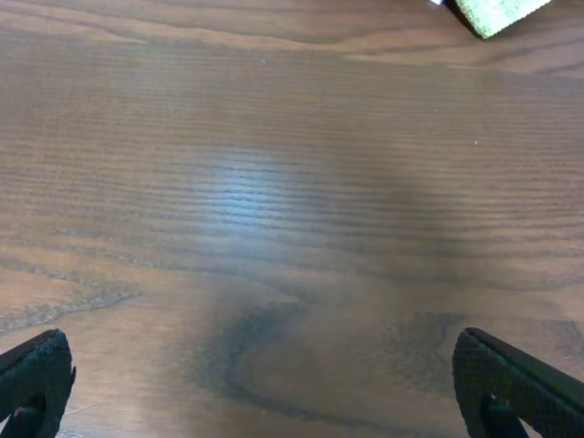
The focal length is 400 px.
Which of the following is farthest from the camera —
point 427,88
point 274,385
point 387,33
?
point 387,33

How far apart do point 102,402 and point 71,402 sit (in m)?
0.013

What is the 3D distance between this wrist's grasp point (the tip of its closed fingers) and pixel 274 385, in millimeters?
89

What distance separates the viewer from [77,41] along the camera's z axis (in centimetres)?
26.1

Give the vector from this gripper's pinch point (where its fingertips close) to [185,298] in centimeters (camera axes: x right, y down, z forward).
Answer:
(-4.3, 0.4, 9.2)

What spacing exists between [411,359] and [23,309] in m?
0.183

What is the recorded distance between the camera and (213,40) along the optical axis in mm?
277

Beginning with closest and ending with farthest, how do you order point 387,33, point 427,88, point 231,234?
point 231,234 < point 427,88 < point 387,33

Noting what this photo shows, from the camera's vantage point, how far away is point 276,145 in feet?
0.782

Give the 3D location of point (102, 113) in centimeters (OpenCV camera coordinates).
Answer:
(-11.7, -6.5, 23.4)

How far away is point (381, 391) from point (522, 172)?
0.532 feet

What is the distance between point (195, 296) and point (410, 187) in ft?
0.447

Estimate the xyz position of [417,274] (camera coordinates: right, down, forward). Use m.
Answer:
(0.064, 0.028, 0.210)

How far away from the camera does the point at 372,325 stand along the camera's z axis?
7.62 inches

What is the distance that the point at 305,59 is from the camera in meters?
0.279

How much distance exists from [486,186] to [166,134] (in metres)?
0.193

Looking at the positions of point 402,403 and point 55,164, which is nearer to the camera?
point 402,403

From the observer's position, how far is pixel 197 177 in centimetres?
22.1

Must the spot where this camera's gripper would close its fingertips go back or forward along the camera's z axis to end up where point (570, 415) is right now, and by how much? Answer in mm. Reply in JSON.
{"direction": "back", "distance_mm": 30}

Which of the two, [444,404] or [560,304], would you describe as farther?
[560,304]

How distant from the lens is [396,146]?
9.83 inches

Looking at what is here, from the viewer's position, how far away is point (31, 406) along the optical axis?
82 millimetres

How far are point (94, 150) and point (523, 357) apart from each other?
223mm

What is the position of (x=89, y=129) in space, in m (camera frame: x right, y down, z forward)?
(-0.122, -0.054, 0.227)

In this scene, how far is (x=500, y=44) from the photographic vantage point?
312mm

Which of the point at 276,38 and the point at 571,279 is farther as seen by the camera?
the point at 276,38

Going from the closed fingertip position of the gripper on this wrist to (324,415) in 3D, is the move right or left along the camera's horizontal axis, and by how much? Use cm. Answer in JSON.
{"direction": "right", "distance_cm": 2.3}
